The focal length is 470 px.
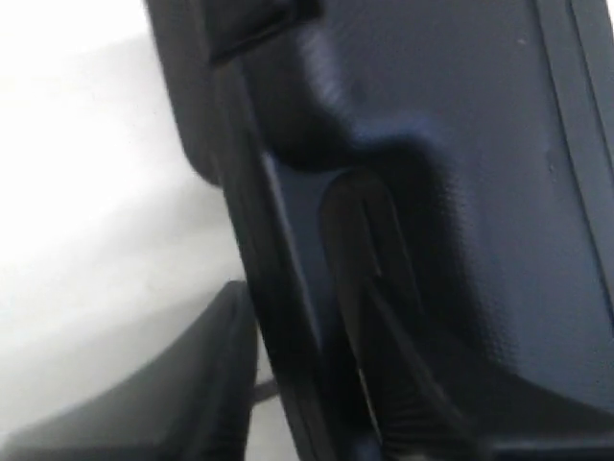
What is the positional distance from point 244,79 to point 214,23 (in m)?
0.011

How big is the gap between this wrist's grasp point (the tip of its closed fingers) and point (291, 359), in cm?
1.9

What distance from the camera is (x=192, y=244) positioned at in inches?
9.03

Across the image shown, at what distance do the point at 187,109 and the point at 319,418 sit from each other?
0.071 metres

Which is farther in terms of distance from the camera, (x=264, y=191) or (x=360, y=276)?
(x=360, y=276)

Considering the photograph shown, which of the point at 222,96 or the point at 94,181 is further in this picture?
the point at 94,181

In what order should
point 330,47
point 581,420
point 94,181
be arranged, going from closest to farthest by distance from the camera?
point 581,420
point 330,47
point 94,181

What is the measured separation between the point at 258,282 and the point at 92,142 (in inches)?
6.10

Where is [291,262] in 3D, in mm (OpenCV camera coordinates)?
(-3, 11, 93)

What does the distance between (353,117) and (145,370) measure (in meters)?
0.054

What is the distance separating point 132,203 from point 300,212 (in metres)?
0.153

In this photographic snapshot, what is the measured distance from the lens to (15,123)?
21.1cm

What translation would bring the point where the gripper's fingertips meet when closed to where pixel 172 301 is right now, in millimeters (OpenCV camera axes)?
(-66, 12, 108)

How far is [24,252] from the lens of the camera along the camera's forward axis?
21.3 centimetres

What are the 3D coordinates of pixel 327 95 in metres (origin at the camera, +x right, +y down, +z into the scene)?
(0.004, -0.019, 0.079)

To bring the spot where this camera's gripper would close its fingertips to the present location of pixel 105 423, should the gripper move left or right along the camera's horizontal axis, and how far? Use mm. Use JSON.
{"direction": "left", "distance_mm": 27}

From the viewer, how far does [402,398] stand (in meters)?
0.086

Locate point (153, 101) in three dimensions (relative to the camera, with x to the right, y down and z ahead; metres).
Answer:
(-0.072, -0.051, 0.224)

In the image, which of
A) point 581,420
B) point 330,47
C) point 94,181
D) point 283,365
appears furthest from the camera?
point 94,181

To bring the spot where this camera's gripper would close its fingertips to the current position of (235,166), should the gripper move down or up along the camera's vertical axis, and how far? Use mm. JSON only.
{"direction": "up", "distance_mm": 40}

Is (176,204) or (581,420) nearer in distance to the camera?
(581,420)

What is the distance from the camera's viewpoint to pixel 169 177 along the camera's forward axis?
22.7 cm

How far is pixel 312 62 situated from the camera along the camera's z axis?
77mm

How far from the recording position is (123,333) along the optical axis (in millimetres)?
222

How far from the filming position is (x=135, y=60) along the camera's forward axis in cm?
22.2

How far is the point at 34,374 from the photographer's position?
0.214 metres

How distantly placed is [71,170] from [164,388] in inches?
6.91
